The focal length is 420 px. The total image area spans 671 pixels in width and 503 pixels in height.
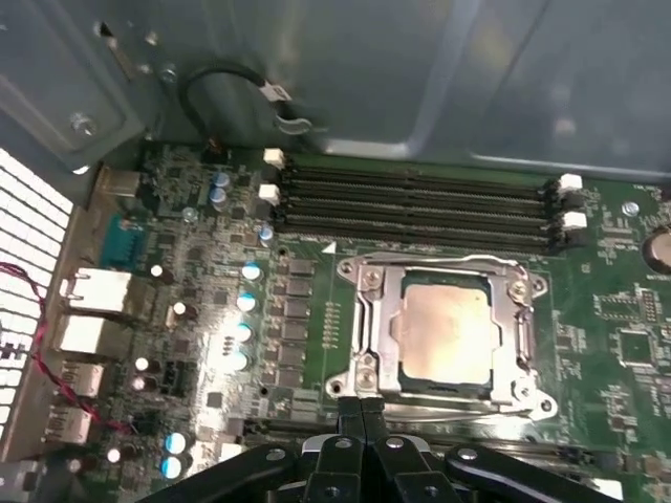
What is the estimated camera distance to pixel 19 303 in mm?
147

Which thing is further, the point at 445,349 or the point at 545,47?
the point at 445,349

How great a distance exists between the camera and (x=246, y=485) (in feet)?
0.31

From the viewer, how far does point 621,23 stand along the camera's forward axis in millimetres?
137

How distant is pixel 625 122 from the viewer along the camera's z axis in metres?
0.18

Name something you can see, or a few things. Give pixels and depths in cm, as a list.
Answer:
- cpu cover (377, 326): 19.0 cm

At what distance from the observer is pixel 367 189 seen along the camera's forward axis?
0.704 ft

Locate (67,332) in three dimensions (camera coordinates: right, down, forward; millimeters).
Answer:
(-106, 31, 164)

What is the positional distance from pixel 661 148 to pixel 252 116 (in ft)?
0.65

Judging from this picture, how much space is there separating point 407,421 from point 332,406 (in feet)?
0.11

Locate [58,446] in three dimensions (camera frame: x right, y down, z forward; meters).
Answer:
(-0.111, 0.077, 0.166)

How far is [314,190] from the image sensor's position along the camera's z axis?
21.3 centimetres

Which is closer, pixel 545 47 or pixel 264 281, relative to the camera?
pixel 545 47

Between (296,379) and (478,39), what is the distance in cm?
15.5

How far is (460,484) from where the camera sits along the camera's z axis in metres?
0.11

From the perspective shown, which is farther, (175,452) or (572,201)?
(572,201)

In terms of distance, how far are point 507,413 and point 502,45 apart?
5.90 inches

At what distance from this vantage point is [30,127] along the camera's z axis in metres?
0.14
